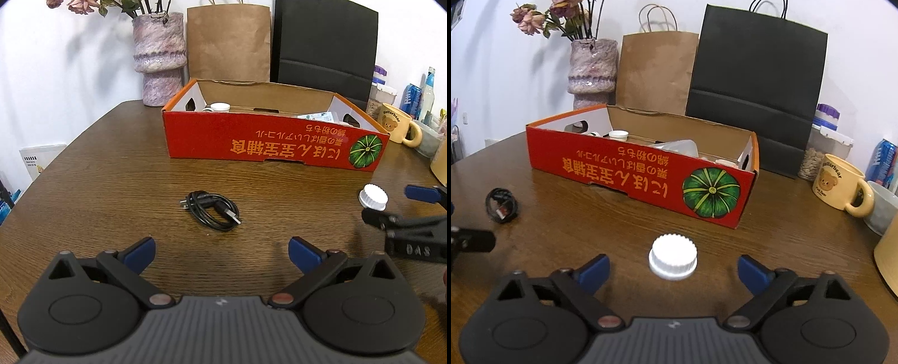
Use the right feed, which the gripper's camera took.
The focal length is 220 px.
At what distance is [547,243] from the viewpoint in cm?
17.8

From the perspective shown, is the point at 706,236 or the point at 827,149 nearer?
the point at 706,236

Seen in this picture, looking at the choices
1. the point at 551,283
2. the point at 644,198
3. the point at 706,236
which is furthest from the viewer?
the point at 644,198

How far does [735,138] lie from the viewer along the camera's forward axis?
0.413m

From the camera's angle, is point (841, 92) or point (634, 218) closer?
point (634, 218)

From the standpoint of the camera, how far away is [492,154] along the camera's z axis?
0.356m

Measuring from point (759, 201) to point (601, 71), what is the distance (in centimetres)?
46.9

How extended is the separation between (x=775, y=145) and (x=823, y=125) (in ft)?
0.384

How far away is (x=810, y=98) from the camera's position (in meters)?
0.348

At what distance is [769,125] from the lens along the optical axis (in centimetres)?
39.9

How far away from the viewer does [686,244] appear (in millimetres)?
181

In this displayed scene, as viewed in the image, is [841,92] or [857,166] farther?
[857,166]

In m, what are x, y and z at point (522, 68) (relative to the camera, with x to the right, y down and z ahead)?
(-0.628, -0.495, 0.666)

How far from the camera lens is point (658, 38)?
45.1 centimetres

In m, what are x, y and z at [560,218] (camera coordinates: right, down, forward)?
(-0.124, 0.037, 0.212)

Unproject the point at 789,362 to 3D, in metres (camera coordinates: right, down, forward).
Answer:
(0.027, 0.040, 0.032)

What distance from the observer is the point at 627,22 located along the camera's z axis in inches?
19.62

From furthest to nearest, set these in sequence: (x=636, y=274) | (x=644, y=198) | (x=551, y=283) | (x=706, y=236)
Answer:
(x=644, y=198)
(x=706, y=236)
(x=636, y=274)
(x=551, y=283)

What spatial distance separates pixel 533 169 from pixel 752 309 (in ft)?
1.189

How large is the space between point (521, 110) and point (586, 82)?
0.519 meters

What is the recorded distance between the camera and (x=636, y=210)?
244 mm

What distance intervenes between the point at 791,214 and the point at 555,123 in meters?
0.410

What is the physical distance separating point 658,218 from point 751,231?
0.354 feet
